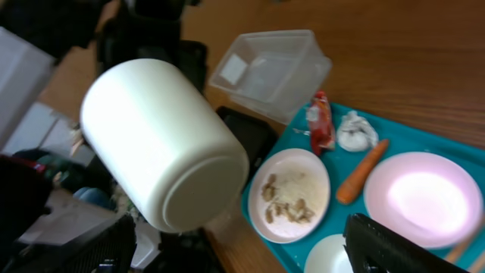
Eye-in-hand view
Distance from the fingertips to the plate at column 282, row 231: 398 mm.
In this image, the depth of the orange carrot at column 349, row 190 is roughly 388 mm.
Compared with the jaws, the orange carrot at column 349, row 190 is off to the right.
